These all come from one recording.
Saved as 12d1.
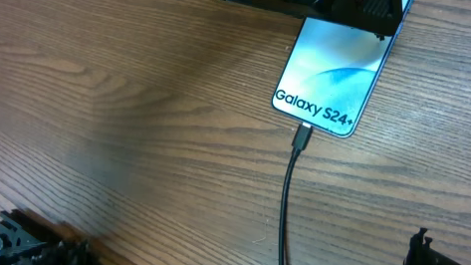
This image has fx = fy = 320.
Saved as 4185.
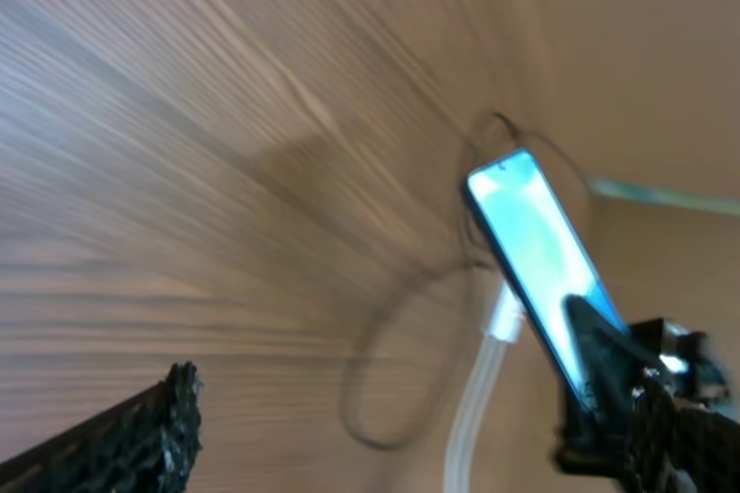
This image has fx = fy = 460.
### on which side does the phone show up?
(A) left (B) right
B

